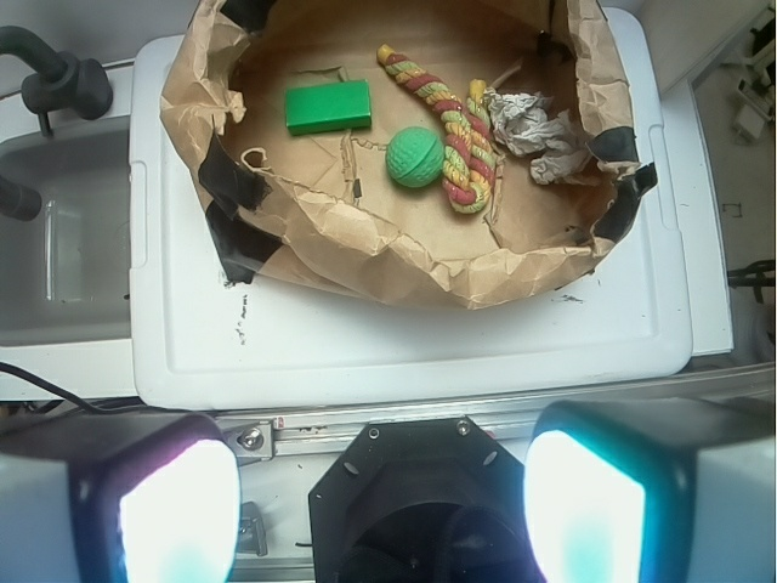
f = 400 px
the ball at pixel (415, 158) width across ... 3.9 cm
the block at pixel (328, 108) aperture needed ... 3.5 cm
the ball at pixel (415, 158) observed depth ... 26.4 cm
